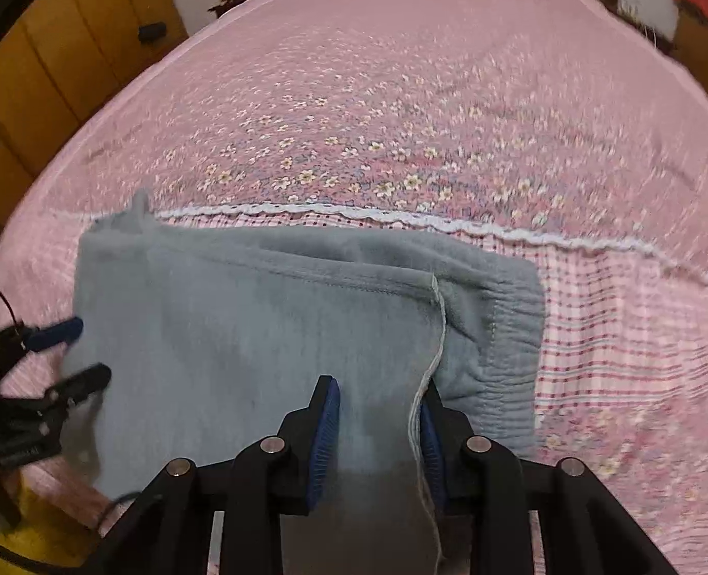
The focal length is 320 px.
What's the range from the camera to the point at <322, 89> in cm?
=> Approximately 24.5 cm.
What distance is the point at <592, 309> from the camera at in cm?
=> The camera is 11.9 cm from the point at <592, 309>.
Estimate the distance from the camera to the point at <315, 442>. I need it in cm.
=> Its depth is about 8.3 cm.
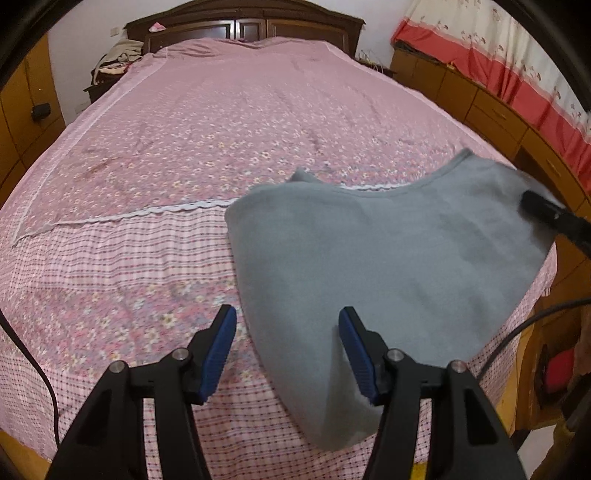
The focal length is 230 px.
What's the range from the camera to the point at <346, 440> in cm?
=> Approximately 8.7 cm.
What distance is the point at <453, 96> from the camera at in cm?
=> The camera is 115.7 cm from the point at <453, 96>.
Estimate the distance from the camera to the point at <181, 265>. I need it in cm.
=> Its depth is about 17.0 cm.
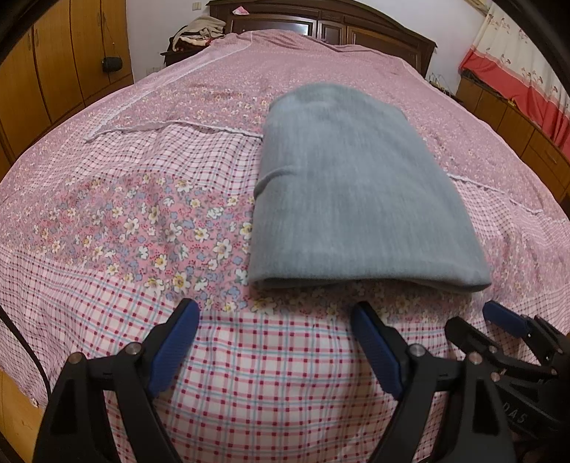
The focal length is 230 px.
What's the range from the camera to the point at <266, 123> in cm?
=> Approximately 16.6 cm.
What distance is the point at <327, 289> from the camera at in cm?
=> The camera is 11.5 cm from the point at <327, 289>.
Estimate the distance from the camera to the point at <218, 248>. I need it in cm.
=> Its depth is about 12.5 cm.
